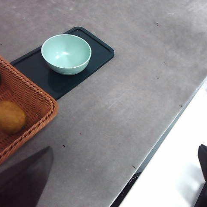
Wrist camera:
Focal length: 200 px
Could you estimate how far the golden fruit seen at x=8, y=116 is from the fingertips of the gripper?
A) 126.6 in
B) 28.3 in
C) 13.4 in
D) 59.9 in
C) 13.4 in
